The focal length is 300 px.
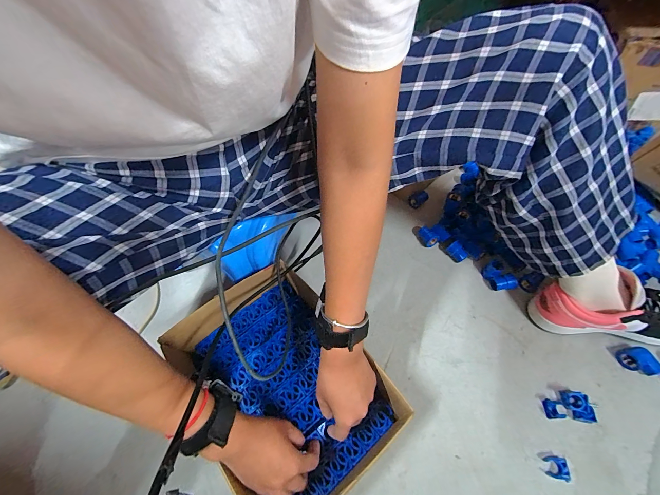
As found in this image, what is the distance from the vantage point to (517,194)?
408 millimetres

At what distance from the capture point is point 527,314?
0.558 metres

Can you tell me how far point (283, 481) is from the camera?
34.1 cm

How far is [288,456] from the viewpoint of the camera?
0.345 meters

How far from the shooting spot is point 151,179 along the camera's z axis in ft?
1.014

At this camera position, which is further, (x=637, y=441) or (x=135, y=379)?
(x=637, y=441)

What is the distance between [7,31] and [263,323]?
443 mm

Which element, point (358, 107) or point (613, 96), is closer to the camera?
point (358, 107)

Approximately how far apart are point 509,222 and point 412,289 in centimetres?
21.3

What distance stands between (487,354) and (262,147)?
19.67 inches

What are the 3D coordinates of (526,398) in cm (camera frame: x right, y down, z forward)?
(32.1, 24.7, 49.0)

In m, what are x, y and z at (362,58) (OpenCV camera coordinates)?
(0.021, -0.121, 0.193)

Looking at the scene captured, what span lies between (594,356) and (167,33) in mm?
715

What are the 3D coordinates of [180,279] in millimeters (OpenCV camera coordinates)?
(-310, 67, 621)

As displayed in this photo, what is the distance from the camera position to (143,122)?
0.195 meters

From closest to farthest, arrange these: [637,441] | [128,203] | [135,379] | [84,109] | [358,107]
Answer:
1. [84,109]
2. [358,107]
3. [135,379]
4. [128,203]
5. [637,441]

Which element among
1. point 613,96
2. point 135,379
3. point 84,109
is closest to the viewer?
point 84,109

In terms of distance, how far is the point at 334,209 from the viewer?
288 millimetres

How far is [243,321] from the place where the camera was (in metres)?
0.513

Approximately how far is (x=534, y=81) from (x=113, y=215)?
0.464m

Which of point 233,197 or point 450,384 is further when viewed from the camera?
point 450,384

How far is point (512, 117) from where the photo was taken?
0.333 m

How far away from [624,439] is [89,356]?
27.63 inches
